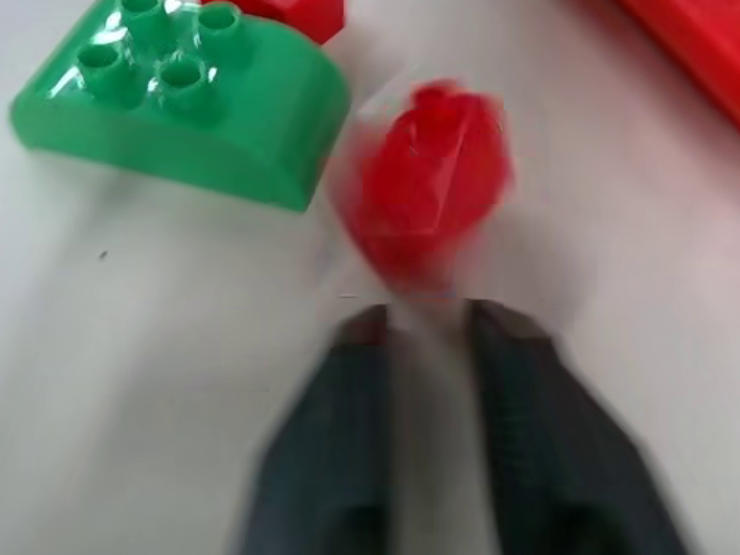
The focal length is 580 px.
What is the distance between the camera and the surface at (222, 245), in centimetres? Round it. Use a full sentence. -> From where the picture was taken, the surface at (222, 245) is about 12 cm away.
What's the length of the vector from the surface at (676, 269) to the surface at (240, 93), in centimetres? Round it. Use a full sentence. -> The distance of the surface at (676, 269) from the surface at (240, 93) is about 9 cm.
Estimate how far the surface at (128, 106) lies from the surface at (235, 12) in the physical scene. Answer in centimetres. Round it. Use a full sentence. -> The real-world distance between the surface at (235, 12) and the surface at (128, 106) is approximately 3 cm.
Tell me the distance between the surface at (122, 2) and the surface at (276, 289). Answer in centimetres. Round it. Use a full sentence. -> The direct distance between the surface at (122, 2) and the surface at (276, 289) works out to 6 cm.
